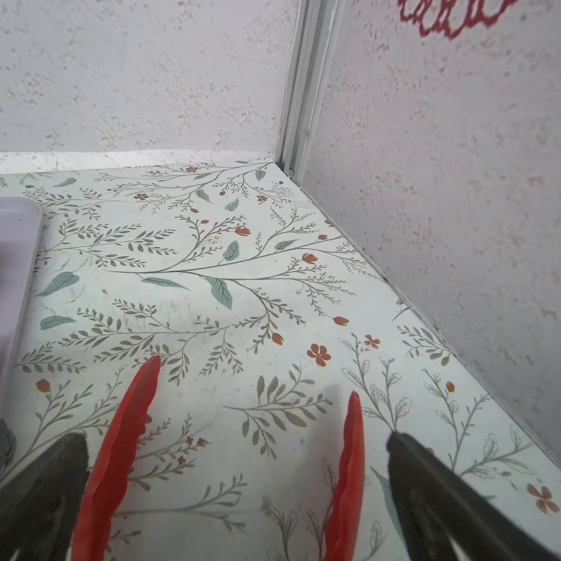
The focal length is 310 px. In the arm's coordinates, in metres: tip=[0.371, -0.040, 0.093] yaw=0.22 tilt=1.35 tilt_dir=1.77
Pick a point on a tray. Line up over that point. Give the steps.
Tray: at (3, 220)
Where the gripper would land: (225, 534)
Error right in the picture ≈ -0.218 m
Error up in the picture ≈ 0.223 m
Picture right, in the arm's axes = (cos(yaw), sin(yaw)) = (cos(0.22), sin(0.22)) = (0.976, 0.218)
Picture up, in the arm's axes = (-sin(yaw), cos(yaw)) = (-0.218, 0.976)
Move = error right * picture right + error up * picture up = -0.218 * (0.976, 0.218) + 0.223 * (-0.218, 0.976) = (-0.261, 0.170) m
Goal = tip + move = (0.371, -0.040) + (-0.261, 0.170) = (0.110, 0.130) m
Distance to move = sqrt((-0.261)^2 + 0.170^2) = 0.311 m
Lined up before moving (within 0.02 m)? 0.311 >= 0.02, so no
